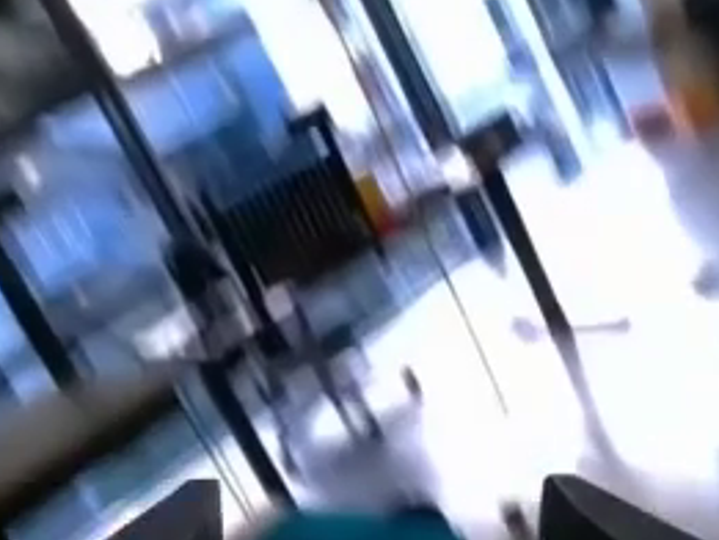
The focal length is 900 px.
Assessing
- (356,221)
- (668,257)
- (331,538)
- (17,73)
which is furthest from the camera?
(668,257)

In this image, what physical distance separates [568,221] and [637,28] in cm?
85.6

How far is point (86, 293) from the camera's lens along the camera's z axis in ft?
10.331

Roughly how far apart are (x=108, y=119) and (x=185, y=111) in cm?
29.9

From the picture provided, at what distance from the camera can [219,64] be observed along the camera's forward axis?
11.576 feet

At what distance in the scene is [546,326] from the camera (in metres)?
3.552

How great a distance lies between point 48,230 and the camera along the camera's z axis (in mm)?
3316

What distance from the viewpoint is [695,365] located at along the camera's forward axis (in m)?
2.789

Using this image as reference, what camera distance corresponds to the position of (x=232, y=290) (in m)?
2.604

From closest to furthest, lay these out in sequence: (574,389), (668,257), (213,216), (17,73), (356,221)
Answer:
(213,216)
(356,221)
(574,389)
(17,73)
(668,257)

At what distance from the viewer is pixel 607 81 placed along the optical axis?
4.099m

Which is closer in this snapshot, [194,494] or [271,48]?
[194,494]

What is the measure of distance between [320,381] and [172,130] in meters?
1.132

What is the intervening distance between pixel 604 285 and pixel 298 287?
1590mm

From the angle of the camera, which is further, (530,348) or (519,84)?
(519,84)

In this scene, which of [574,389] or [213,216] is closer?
[213,216]

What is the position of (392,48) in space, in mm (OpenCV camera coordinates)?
(128, -897, 3776)

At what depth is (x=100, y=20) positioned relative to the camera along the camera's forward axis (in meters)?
3.387

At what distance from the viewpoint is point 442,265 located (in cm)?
378.6

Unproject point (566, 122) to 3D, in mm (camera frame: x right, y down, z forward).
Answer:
(898, -635, 4063)

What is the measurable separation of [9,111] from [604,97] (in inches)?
98.68

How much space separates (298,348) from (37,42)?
5.193ft

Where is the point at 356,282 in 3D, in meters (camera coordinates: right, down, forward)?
(-0.014, 0.049, 3.199)
